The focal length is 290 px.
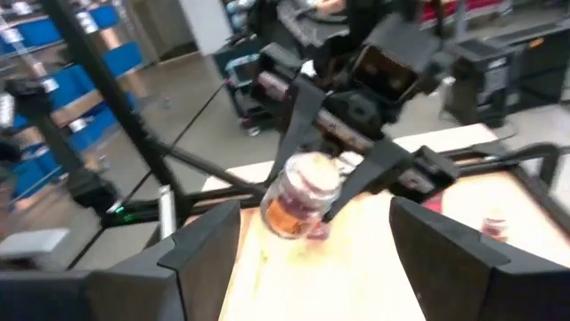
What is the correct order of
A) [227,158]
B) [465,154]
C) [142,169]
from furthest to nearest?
[142,169] > [227,158] > [465,154]

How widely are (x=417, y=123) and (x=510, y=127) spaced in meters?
0.61

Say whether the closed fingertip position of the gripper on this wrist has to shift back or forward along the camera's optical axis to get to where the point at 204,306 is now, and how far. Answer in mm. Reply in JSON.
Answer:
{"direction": "back", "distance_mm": 37}

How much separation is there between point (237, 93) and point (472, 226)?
2.53 meters

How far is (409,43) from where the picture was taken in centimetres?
19.6

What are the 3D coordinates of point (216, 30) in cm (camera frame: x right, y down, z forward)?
(-122.5, -230.5, 507.2)

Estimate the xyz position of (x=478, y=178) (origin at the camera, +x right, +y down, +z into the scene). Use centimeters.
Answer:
(38.8, 3.6, 57.2)

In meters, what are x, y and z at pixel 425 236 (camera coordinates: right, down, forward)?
(0.039, 0.021, 0.081)

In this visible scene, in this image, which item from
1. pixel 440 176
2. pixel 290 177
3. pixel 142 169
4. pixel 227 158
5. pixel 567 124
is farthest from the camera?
pixel 142 169

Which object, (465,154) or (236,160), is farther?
(236,160)

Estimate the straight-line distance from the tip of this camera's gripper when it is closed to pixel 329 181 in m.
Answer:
0.07

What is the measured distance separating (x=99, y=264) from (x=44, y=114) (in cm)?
173.6

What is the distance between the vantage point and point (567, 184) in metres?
1.44

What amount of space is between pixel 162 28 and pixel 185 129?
107.35 inches

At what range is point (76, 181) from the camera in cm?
69.9

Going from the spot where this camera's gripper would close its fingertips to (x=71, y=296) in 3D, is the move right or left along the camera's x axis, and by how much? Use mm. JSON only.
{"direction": "left", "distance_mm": 37}

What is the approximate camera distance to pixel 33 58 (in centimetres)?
285.6

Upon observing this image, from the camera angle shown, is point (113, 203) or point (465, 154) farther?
point (113, 203)

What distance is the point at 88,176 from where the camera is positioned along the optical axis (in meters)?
0.71

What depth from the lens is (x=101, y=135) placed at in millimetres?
3408

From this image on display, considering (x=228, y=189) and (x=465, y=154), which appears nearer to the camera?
(x=465, y=154)

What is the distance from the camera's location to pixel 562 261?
40.3 centimetres

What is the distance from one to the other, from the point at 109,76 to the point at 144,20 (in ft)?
17.25

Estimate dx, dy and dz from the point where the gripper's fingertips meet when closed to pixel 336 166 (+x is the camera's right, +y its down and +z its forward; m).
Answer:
(0.022, -0.015, 0.077)

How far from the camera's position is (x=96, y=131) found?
336.4 cm

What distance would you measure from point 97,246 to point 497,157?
2518 mm

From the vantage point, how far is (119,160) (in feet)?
10.75
